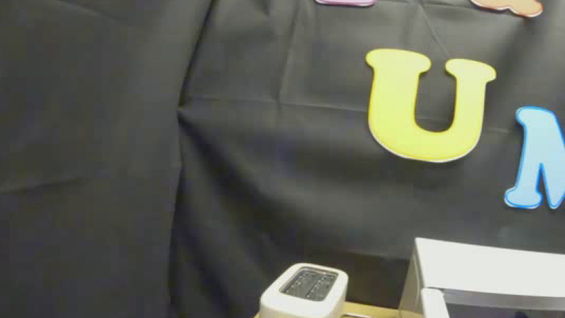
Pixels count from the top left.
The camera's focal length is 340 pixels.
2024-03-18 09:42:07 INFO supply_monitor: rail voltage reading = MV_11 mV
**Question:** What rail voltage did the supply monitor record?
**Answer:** MV_11 mV

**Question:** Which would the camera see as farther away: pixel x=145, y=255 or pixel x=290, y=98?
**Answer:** pixel x=290, y=98

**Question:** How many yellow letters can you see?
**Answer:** There is one yellow letter.

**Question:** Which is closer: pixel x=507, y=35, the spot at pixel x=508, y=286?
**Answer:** the spot at pixel x=508, y=286

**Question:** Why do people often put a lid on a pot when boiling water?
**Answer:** A lid keeps the heat in, so the water boils sooner.

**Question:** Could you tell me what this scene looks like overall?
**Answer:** A dark, creased cloth hangs as a backdrop with colourful cut-out letters on it. Along the bottom are a rounded off-white object with a dark top and part of a boxy white object.

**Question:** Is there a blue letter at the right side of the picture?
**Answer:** Yes, a blue letter is partly visible at the right edge.

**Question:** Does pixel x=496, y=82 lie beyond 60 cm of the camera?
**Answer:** yes

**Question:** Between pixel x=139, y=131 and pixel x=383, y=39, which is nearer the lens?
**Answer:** pixel x=139, y=131

